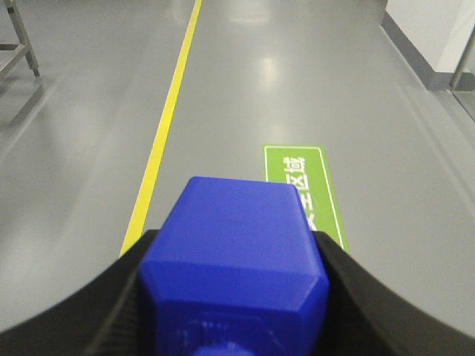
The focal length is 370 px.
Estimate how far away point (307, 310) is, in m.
0.084
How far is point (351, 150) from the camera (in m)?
1.727
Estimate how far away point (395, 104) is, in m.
2.038
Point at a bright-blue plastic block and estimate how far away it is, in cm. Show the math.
Pixel: (231, 272)
Edges: (139, 266), (323, 266)
Size in pixels = 323 - 139 = 184 px
Real size: about 4.7 cm
Depth = focal length * real size / size in pixels = 370 * 4.7 / 184 = 9.5 cm
